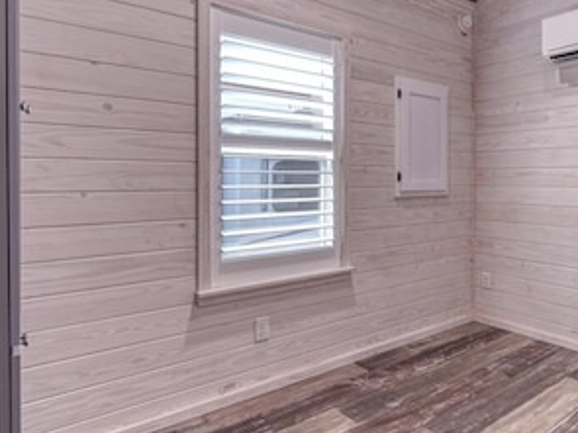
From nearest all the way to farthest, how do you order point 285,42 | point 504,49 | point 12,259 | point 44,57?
point 12,259 < point 44,57 < point 285,42 < point 504,49

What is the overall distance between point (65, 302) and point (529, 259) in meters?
2.62

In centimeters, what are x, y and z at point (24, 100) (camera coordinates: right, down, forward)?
(-93, -45, 209)

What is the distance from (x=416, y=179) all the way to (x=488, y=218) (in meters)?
0.72

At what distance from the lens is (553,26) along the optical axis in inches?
101

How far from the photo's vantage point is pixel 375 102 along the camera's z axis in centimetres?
289

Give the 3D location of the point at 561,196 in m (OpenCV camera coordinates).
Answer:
(1.77, -0.12, 2.76)

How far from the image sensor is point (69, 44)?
2141 millimetres

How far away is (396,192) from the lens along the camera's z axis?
3.02m

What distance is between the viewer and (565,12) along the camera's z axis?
8.48 ft

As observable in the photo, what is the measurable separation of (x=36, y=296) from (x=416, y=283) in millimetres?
2062

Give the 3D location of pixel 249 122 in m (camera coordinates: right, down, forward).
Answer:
(-0.15, -0.48, 2.48)

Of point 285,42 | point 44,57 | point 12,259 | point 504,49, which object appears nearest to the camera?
point 12,259

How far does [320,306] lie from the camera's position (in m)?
2.81

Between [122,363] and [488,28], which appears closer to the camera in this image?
[122,363]

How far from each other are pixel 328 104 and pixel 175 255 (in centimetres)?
112

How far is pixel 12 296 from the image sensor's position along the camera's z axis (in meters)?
1.27

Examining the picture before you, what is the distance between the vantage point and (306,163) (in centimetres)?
268

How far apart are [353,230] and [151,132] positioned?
4.02ft

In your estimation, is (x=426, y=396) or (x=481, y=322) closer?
(x=426, y=396)

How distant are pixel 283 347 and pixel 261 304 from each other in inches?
11.2

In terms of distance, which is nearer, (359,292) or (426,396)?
(426,396)

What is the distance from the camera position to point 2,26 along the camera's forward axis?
1.22 metres
